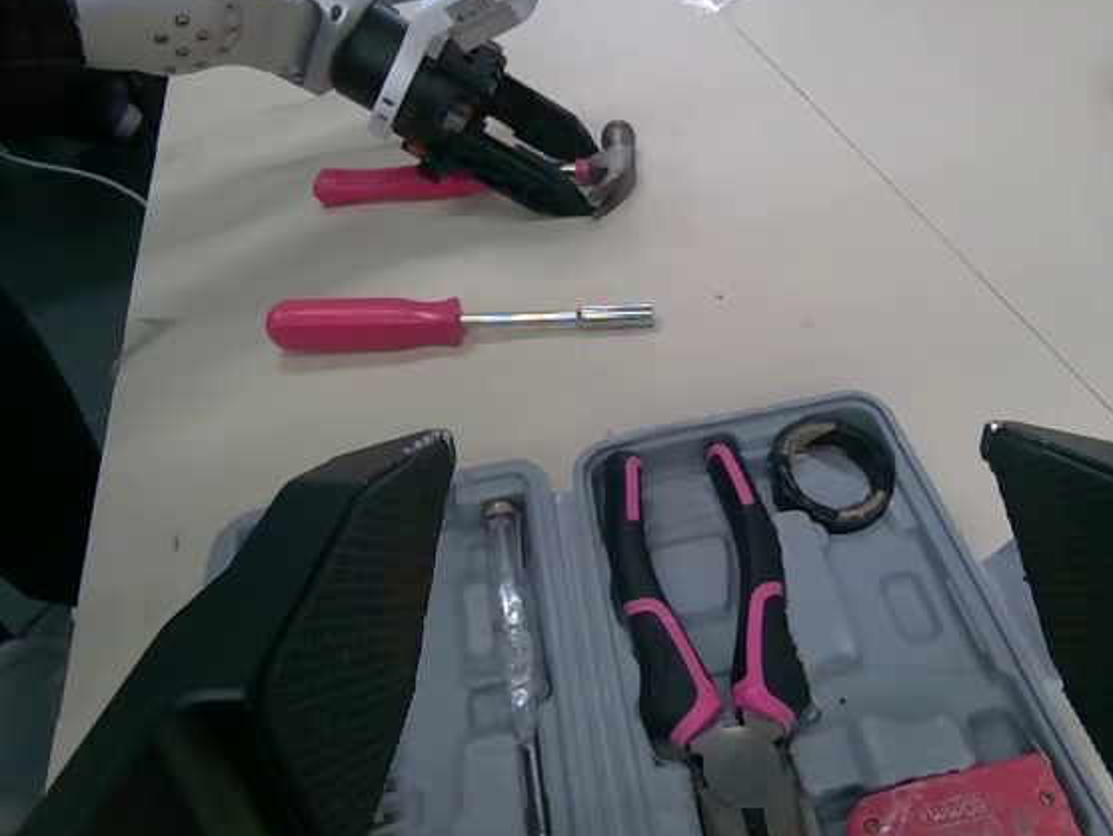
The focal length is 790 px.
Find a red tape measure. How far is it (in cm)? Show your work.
Position in the image: (956, 815)
Edge pixels: (856, 804), (1068, 804)
Span in pixels = 1068 - 856 = 212 px
True span: about 5.4 cm
Depth = focal length * true span / span in pixels = 790 * 5.4 / 212 = 20.1 cm
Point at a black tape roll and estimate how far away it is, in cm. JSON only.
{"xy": [836, 473], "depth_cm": 28.8}
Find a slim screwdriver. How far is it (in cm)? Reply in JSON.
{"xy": [510, 605], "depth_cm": 25.6}
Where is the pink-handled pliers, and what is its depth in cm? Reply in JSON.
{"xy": [764, 611], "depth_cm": 24.2}
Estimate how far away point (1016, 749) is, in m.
0.22
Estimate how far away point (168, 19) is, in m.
0.33
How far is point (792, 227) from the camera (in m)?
0.41
